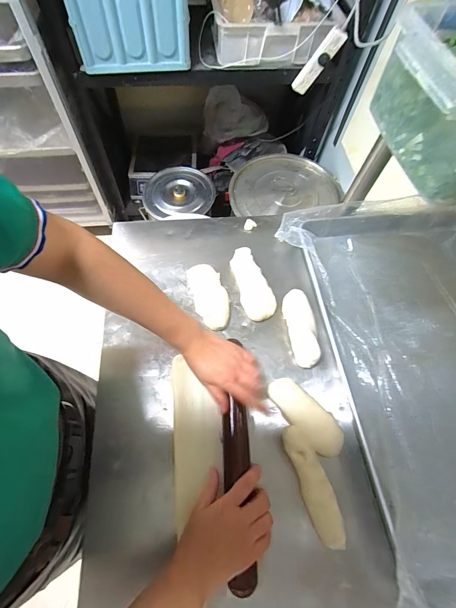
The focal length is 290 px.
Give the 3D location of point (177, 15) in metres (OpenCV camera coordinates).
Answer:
(-0.158, -0.900, 0.873)

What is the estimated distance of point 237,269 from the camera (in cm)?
59.2

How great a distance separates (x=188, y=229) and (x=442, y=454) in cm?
60.4

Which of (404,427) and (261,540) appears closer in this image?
(261,540)

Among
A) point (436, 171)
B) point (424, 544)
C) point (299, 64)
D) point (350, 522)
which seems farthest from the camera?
point (299, 64)

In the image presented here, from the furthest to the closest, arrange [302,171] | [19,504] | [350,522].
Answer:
[302,171] > [350,522] > [19,504]

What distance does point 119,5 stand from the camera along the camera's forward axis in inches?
32.60

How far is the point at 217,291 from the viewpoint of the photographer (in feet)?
1.851

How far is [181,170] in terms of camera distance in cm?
135.2

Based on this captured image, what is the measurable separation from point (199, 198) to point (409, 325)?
1003 mm

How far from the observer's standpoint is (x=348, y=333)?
1.714ft

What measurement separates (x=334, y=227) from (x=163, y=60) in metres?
0.875

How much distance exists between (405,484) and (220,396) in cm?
30.3

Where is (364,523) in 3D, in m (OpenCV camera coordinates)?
(0.202, 0.329, 0.462)

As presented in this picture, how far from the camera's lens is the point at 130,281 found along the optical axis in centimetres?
37.2

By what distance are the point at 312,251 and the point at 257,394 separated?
26.8cm

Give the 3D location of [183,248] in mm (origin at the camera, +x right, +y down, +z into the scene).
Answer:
(-98, -120, 618)

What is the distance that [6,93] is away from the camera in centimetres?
93.5

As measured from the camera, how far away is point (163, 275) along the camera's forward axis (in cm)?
58.4

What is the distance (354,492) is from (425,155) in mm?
475

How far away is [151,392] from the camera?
489mm

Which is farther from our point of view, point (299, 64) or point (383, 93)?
point (299, 64)

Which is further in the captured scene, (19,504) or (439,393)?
(439,393)
